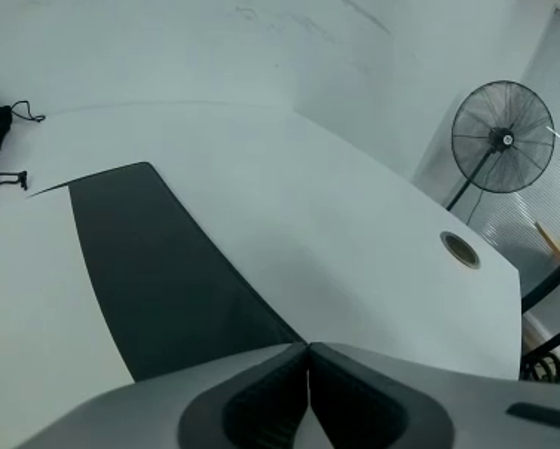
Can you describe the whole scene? A gripper's dark fingers are at the bottom of the view, in front of a white table that has a dark, flat panel on its left side and a round opening near its right edge. Some black cords or straps poke in at the far left. Behind the table are pale walls and a large round fan on a pole.
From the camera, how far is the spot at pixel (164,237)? 14.6 cm
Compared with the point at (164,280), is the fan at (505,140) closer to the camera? no
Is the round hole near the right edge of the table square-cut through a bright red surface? No, the surface around that round hole is white, not bright red, and the hole isn't square.
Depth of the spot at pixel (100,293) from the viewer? 10.5 cm
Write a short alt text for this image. A gripper's dark fingers point over a white tabletop with a dark panel on it, with a round fan standing in the background.
